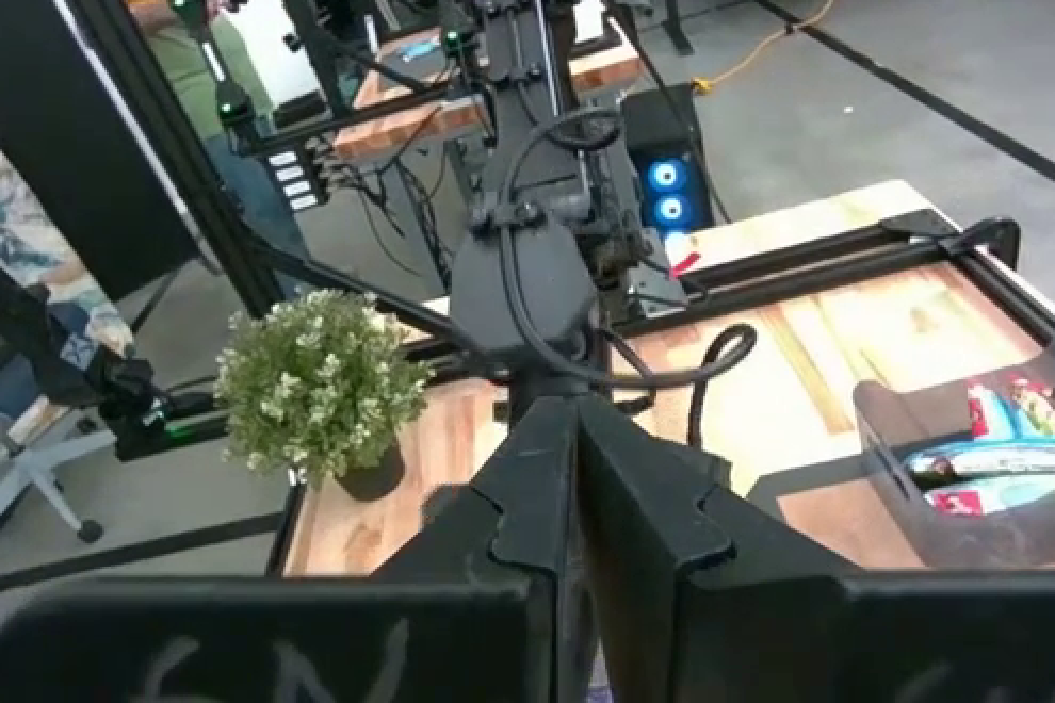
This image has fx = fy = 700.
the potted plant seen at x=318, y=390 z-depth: 56.8 centimeters
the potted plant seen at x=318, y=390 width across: 17.8 centimeters
